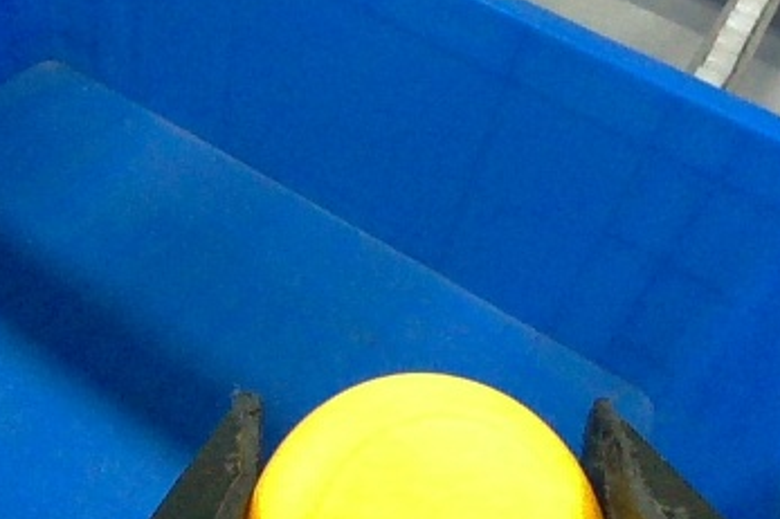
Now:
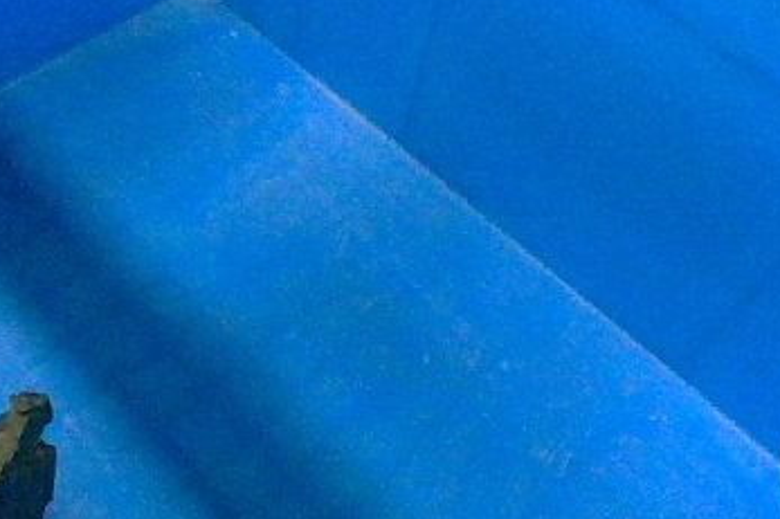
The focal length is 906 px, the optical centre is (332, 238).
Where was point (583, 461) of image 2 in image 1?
[380, 335]
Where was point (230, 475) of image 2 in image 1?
[129, 378]
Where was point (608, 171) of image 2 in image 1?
[362, 131]
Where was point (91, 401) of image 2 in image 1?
[16, 345]
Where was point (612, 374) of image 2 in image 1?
[393, 278]
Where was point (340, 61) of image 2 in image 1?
[170, 94]
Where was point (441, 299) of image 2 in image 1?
[267, 247]
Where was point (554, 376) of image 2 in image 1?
[353, 285]
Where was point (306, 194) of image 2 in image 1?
[157, 190]
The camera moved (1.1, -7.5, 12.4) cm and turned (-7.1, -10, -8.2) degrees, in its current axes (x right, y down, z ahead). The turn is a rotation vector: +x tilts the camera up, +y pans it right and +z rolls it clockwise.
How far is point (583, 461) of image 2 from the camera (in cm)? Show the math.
Same point in image 1: (380, 335)
Lens distortion: small
Corrected for the turn = (380, 335) rotated by (7.1, 10, 8.2) degrees = (534, 241)
Disparity in y = 241 - 461 = -220 px
Pixels from centre = 241 - 238 = 3 px
Depth = (focal length * move down - pixels from centre * move ahead) / disparity = (906 * (-7.5) - 3 * 12.4) / (-220) = (-6795 - 37.2) / (-220) = -6832.2 / (-220) = 31.1 cm
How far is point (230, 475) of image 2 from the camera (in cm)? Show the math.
Same point in image 1: (129, 378)
Lens distortion: small
Corrected for the turn = (129, 378) rotated by (7.1, 10, 8.2) degrees = (282, 245)
Disparity in y = 245 - 475 = -230 px
Pixels from centre = 245 - 238 = 7 px
Depth = (focal length * move down - pixels from centre * move ahead) / disparity = (906 * (-7.5) - 7 * 12.4) / (-230) = (-6795 - 86.8) / (-230) = -6881.8 / (-230) = 29.9 cm
